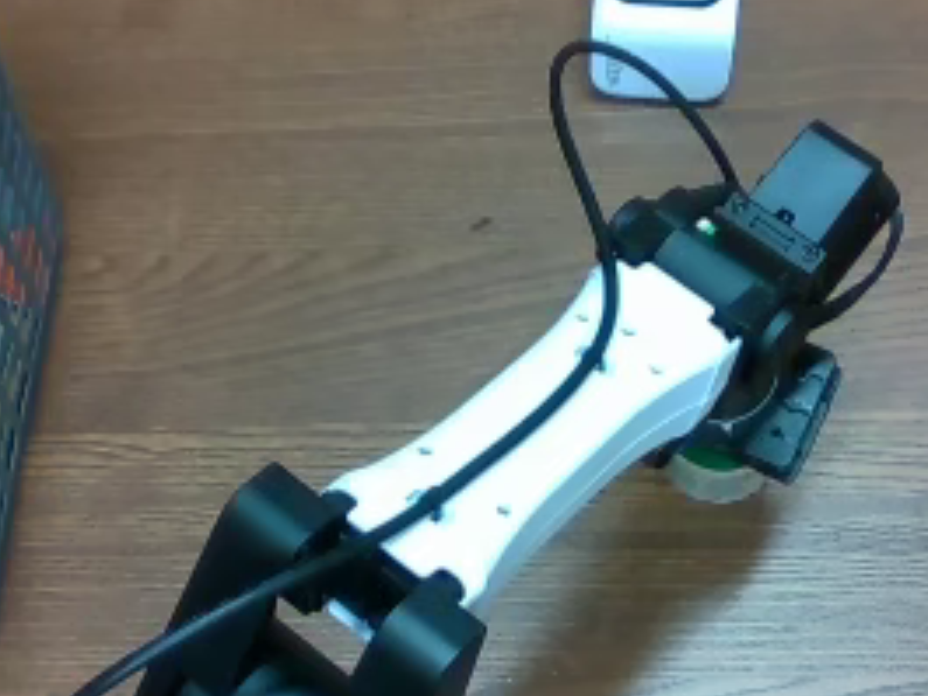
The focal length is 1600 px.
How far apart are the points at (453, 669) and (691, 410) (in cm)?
17.8
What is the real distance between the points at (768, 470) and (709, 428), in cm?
4.4
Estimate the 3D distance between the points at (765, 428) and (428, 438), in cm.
29.9
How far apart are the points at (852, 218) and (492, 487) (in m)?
0.260
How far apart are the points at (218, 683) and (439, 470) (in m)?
0.099
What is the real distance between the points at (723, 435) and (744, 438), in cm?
1.0
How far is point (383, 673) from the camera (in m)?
0.485
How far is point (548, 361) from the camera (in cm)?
56.8
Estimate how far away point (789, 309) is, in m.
0.627
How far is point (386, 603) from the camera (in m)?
0.516
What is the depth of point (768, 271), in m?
0.618
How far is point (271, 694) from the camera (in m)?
0.526
